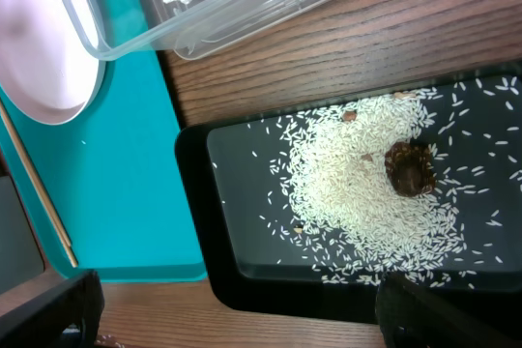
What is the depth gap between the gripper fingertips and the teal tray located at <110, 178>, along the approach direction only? Roughly 0.273 m.
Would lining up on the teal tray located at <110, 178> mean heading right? No.
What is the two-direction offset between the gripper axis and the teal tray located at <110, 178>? Left 0.158 m and down 0.094 m.
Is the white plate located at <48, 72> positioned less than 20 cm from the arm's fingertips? No.
